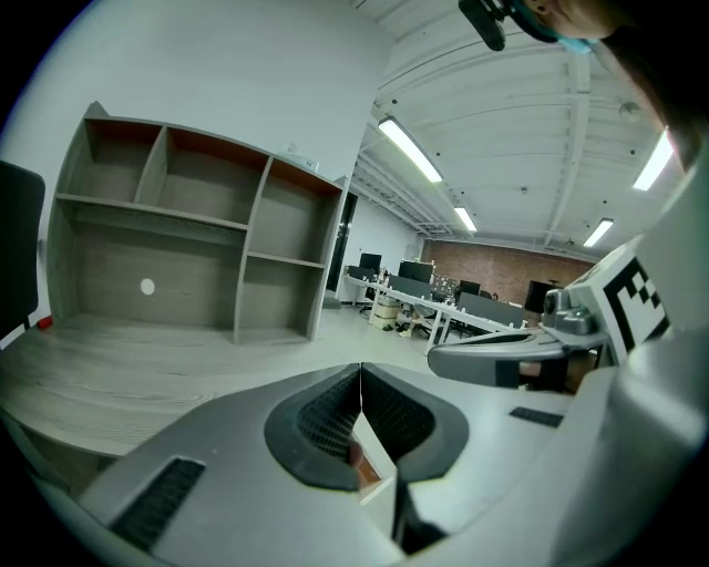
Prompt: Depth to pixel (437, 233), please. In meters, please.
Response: 4.94 m

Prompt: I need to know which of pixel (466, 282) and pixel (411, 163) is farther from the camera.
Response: Pixel (466, 282)

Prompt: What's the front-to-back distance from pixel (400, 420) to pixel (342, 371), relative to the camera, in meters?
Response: 0.03 m

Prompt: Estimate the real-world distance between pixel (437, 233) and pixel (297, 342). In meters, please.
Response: 5.49 m

